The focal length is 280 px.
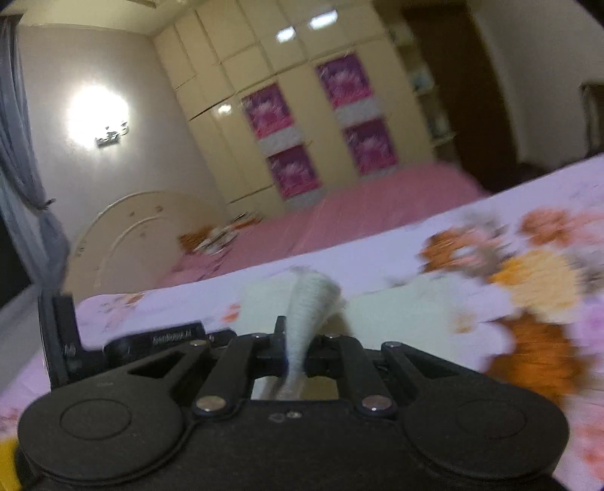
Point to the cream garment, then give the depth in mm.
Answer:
(422, 302), 298 mm

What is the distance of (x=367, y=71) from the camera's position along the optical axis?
195.7cm

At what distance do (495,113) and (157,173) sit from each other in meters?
3.31

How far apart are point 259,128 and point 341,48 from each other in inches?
41.50

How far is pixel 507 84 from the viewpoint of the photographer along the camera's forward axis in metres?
1.93

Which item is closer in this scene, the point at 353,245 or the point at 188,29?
the point at 353,245

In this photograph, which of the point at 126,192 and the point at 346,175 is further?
the point at 346,175

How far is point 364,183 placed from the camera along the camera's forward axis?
1906mm

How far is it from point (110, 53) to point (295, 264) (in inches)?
100.59

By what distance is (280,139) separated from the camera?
239.7cm

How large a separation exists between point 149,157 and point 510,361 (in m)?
2.35

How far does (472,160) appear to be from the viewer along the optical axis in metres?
2.43

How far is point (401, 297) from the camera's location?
32.4cm

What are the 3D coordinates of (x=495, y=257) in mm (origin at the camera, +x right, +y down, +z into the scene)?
(252, 0, 295)

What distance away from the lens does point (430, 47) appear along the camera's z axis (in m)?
1.99

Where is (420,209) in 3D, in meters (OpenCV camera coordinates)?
(0.544, -0.210, 1.158)

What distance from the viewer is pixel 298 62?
2.02 metres

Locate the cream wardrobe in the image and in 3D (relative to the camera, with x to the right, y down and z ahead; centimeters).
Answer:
(234, 75), at (-58.7, -167.3, 216.6)

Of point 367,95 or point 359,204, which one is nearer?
point 359,204
